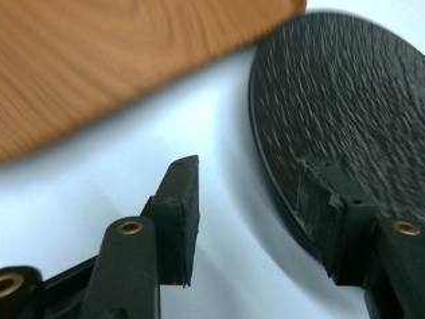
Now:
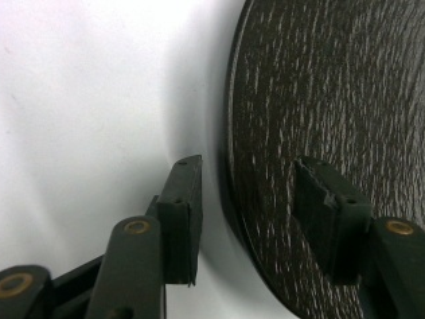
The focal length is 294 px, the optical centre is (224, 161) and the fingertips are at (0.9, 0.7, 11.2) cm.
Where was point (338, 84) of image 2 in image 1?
[341, 115]
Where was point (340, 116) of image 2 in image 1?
[355, 135]
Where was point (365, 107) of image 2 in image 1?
[373, 119]
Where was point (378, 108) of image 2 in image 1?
[386, 116]
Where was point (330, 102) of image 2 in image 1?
[341, 131]
